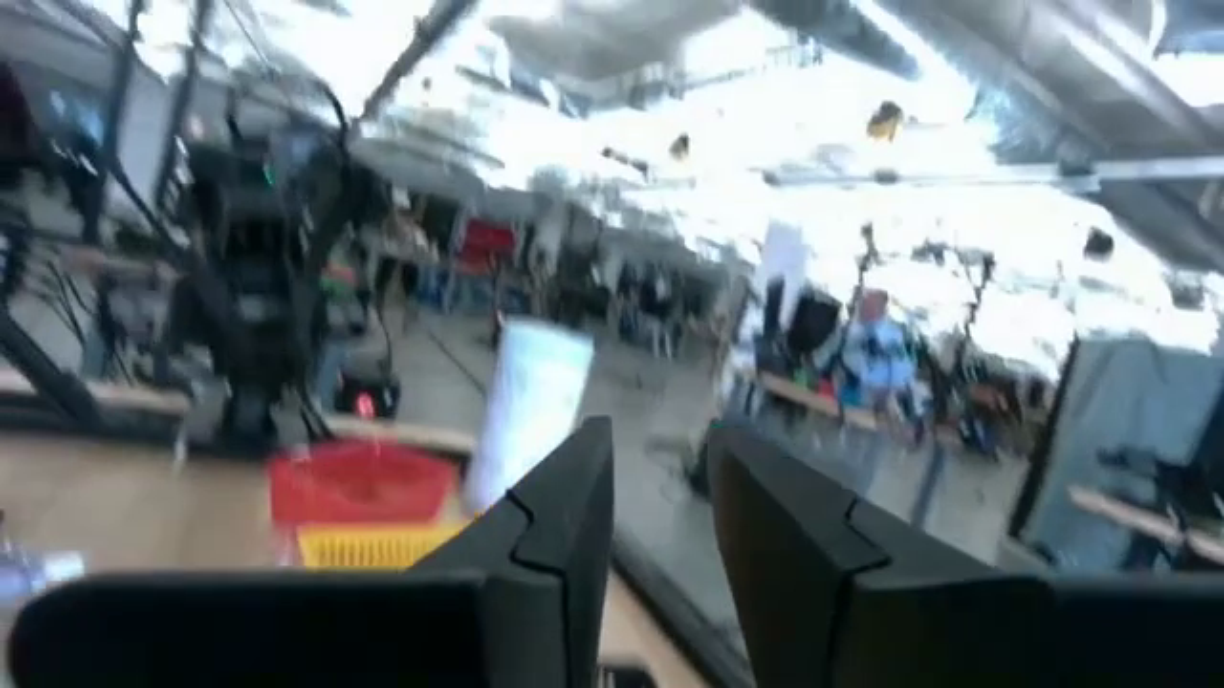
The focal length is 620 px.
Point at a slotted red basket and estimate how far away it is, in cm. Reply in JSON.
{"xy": [358, 480], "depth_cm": 64.6}
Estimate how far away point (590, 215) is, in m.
4.75
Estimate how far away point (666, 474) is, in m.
4.13
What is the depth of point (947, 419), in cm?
356.6
